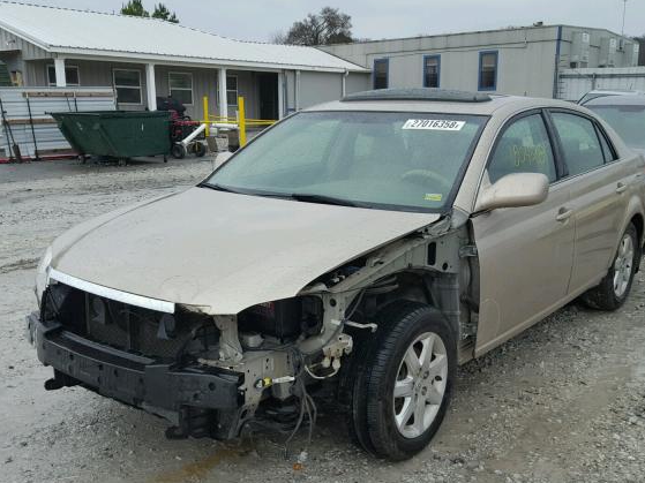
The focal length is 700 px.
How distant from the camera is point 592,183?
478cm

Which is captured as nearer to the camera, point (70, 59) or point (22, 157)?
point (22, 157)

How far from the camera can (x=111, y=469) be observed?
329cm

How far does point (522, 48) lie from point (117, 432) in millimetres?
28689

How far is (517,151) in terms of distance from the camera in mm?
4121

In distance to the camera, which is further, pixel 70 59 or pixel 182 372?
pixel 70 59

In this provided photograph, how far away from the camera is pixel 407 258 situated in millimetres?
3258

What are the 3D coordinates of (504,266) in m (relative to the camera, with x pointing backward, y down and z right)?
(-3.78, 0.14, 0.98)

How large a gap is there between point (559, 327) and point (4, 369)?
12.9 feet

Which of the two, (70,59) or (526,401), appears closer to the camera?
(526,401)

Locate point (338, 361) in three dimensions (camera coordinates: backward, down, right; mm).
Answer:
(-2968, 511, 69)

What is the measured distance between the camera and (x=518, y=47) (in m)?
29.3

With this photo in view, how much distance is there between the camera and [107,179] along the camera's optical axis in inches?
571

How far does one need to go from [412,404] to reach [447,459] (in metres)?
0.35

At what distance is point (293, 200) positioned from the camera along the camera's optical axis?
381 cm

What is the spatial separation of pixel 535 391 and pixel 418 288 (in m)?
1.18

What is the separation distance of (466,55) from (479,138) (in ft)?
94.7

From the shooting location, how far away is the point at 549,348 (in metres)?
4.88

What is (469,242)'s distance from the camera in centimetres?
359

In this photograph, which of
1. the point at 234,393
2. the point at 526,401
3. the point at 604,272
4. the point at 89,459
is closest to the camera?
the point at 234,393

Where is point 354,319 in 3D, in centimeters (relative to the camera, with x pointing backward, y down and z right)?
(-332, 37, 15)

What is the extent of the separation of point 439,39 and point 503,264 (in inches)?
1179

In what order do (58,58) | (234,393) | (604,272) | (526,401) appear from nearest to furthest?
(234,393)
(526,401)
(604,272)
(58,58)
